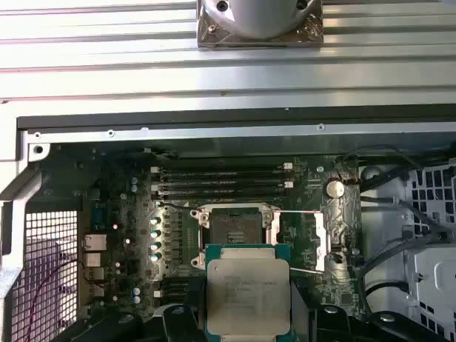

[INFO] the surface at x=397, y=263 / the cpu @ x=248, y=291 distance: 26.9 centimeters
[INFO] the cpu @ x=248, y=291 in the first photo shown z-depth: 15.0 centimeters
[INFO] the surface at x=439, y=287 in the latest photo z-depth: 24.3 centimeters
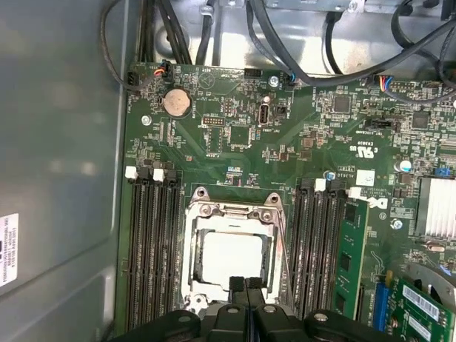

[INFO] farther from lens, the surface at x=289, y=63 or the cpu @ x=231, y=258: the cpu @ x=231, y=258
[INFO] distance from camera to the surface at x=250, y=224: 21.7 centimeters
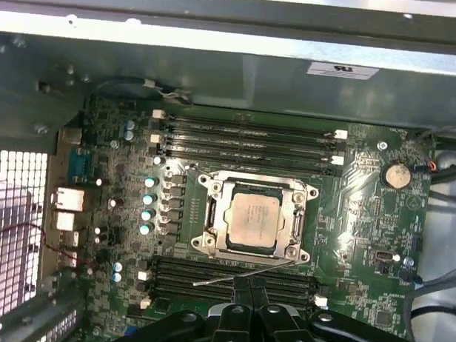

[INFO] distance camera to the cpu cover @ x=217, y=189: 24.8 centimeters
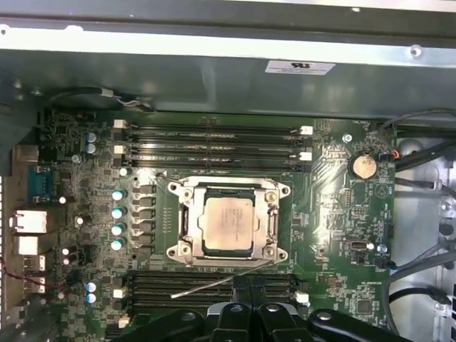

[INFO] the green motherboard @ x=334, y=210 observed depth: 25.1 centimeters
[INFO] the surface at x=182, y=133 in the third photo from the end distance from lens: 22.5 centimeters
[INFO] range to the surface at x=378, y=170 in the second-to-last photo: 24.5 centimeters
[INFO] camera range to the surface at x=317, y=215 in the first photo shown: 28.8 centimeters
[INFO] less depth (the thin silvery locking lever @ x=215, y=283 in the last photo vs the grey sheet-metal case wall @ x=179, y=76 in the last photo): the grey sheet-metal case wall
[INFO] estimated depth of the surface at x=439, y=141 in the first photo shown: 24.5 centimeters
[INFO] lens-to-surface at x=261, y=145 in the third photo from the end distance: 22.2 centimeters
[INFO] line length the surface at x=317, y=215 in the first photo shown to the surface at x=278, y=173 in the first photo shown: 7.0 centimeters
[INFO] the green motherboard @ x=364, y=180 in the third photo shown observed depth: 24.6 centimeters
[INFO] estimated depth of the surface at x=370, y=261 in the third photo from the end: 21.9 centimeters
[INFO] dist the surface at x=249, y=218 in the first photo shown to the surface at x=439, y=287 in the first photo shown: 18.3 centimeters
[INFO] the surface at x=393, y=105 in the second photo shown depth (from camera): 21.5 centimeters
